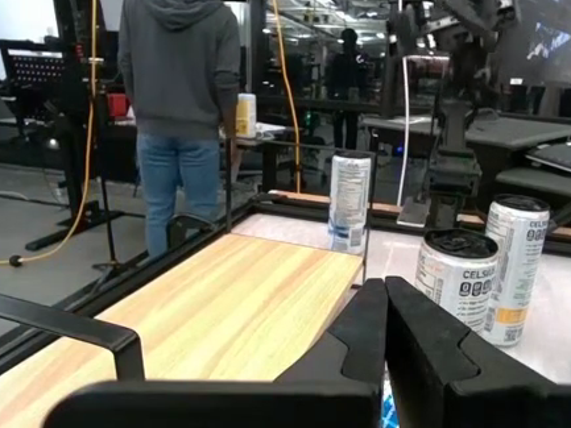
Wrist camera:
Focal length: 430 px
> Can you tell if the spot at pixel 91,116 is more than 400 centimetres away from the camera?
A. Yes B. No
B.
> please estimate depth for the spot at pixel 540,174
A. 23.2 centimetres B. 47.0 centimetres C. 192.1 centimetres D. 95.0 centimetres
D.
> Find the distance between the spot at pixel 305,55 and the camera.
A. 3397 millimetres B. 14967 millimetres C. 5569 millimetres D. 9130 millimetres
A.
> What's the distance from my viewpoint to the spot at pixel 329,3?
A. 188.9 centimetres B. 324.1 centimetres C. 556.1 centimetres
B.
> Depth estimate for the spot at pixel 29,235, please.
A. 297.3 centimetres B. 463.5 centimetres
A.
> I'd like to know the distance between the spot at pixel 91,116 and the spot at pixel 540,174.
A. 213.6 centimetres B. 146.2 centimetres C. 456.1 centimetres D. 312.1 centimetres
A.
